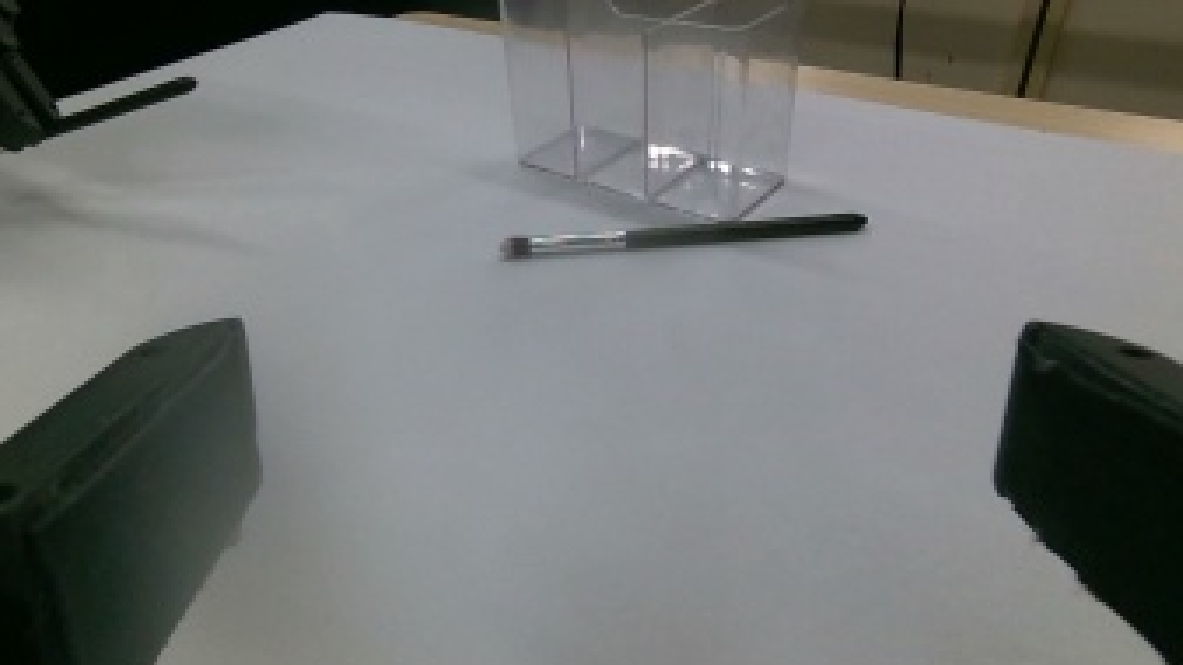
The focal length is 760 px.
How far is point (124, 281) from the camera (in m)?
0.330
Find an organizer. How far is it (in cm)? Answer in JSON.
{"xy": [652, 29], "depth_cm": 30.4}
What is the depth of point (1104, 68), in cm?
124.8
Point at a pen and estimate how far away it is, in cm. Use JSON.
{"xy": [841, 222], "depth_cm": 31.9}
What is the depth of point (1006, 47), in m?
1.322
